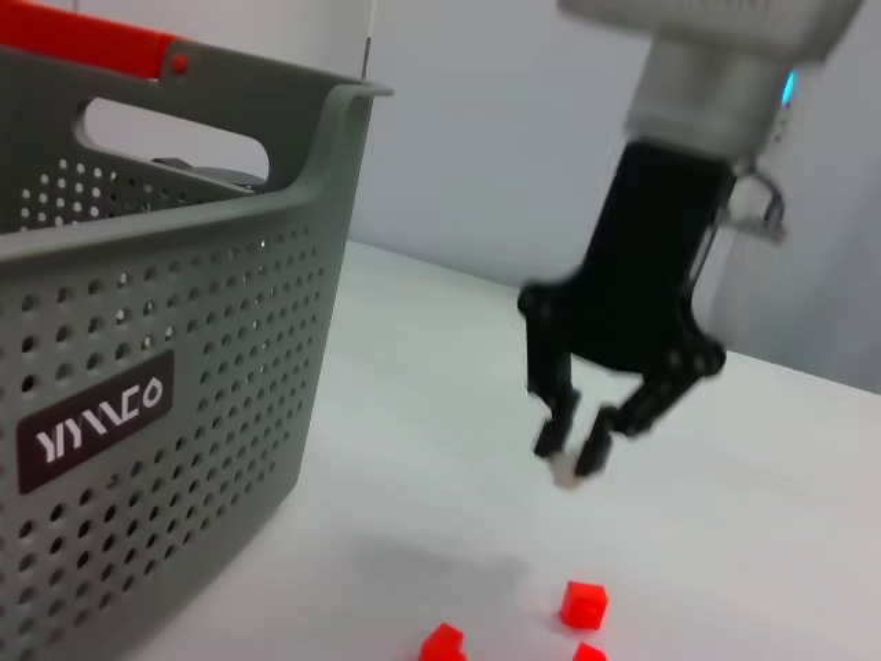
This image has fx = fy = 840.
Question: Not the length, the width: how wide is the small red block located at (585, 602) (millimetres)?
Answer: 17 mm.

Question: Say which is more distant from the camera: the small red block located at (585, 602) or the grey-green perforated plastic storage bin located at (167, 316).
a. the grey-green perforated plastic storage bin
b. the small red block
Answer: b.

